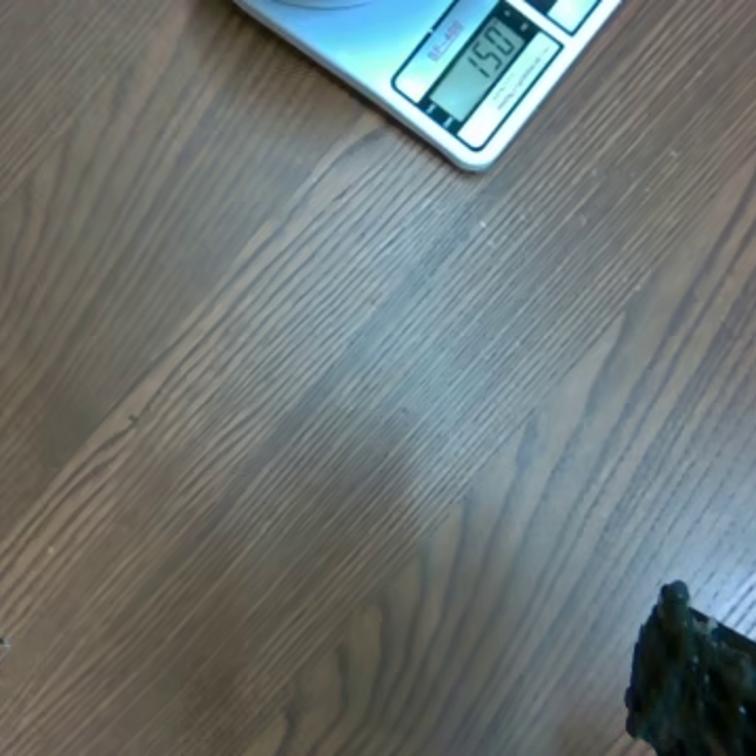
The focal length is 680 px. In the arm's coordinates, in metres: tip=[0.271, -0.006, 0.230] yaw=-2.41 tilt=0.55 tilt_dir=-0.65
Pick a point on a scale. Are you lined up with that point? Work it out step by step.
Scale: at (456, 61)
Spot straight below the gripper: (372, 490)
Offset right in the picture ≈ 0.042 m
Offset up in the picture ≈ 0.207 m
Picture right, in the arm's axes = (cos(yaw), sin(yaw)) = (cos(-2.41), sin(-2.41)) = (-0.744, -0.668)
Picture up, in the arm's axes = (-sin(yaw), cos(yaw)) = (0.668, -0.744)
Move = offset right × picture right + offset up × picture up = 0.042 × (-0.744, -0.668) + 0.207 × (0.668, -0.744) = (0.107, -0.182) m
Goal = tip + move = (0.271, -0.006) + (0.107, -0.182) = (0.378, -0.188) m
Length of the move = √(0.107² + (-0.182)²) = 0.211 m
Lined up (within 0.02 m)? 0.211 ≥ 0.02, so no
